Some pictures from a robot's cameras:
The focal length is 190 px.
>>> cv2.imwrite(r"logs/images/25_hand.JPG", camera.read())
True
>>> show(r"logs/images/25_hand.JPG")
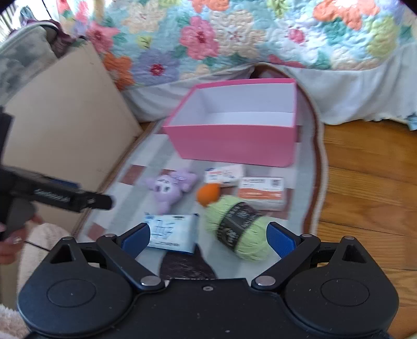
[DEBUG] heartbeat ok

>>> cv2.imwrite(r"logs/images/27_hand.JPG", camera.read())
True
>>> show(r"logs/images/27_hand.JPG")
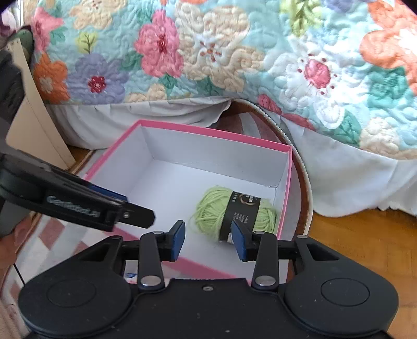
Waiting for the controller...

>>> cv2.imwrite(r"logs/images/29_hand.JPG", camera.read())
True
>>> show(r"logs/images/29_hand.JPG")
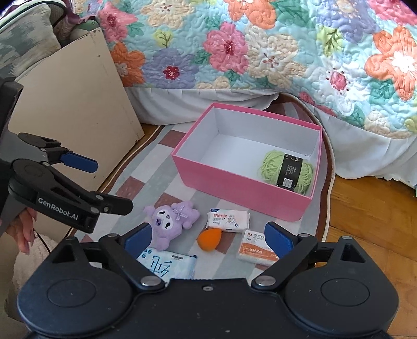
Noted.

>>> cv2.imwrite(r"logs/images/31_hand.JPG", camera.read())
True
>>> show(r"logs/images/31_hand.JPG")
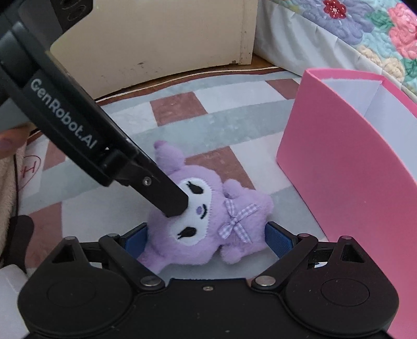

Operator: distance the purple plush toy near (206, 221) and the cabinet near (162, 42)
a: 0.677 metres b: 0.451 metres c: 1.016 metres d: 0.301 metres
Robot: d
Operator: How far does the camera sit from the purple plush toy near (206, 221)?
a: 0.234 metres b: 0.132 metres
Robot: b
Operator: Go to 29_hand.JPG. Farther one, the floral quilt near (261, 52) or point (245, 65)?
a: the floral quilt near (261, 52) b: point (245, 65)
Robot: b
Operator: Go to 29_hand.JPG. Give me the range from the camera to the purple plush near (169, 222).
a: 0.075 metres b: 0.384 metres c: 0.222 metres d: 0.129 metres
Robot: b
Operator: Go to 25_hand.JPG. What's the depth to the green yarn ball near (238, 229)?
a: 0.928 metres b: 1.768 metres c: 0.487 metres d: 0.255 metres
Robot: d
